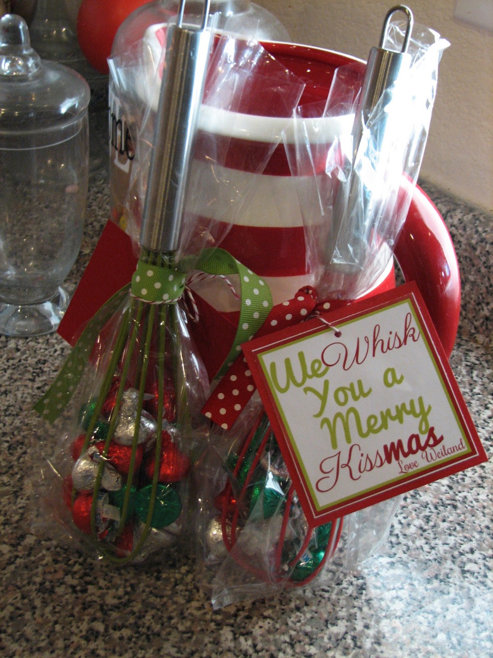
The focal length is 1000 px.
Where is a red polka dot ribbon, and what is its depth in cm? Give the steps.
Position in the image: (240, 371)
Endpoints: (212, 420), (305, 288)
Size in the image = √((305 − 212)² + (420 − 288)²) = 161 px
Actual size ≈ 6.9 cm
Depth = focal length × actual size ÷ size in the image = 1000 × 6.9 ÷ 161 = 42.9 cm
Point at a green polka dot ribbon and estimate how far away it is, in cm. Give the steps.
Position in the image: (154, 294)
Endpoints: (35, 404), (252, 272)
Size in the image = √((252 − 35)² + (404 − 272)²) = 254 px
Actual size ≈ 10.8 cm
Depth = focal length × actual size ÷ size in the image = 1000 × 10.8 ÷ 254 = 42.5 cm
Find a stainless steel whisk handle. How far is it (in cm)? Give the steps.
Position in the image: (381, 72)
Endpoints: (353, 161), (407, 7)
Size in the image = √((407 − 353)² + (161 − 7)²) = 163 px
Actual size ≈ 6.3 cm
Depth = focal length × actual size ÷ size in the image = 1000 × 6.3 ÷ 163 = 38.7 cm
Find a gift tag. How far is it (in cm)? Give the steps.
Position in the image: (363, 403)
Endpoints: (302, 322), (422, 484)
Size in the image = √((422 − 302)² + (484 − 322)²) = 202 px
Actual size ≈ 8.4 cm
Depth = focal length × actual size ÷ size in the image = 1000 × 8.4 ÷ 202 = 41.6 cm
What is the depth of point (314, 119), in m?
0.41
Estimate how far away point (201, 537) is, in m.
0.46
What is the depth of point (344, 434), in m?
0.41
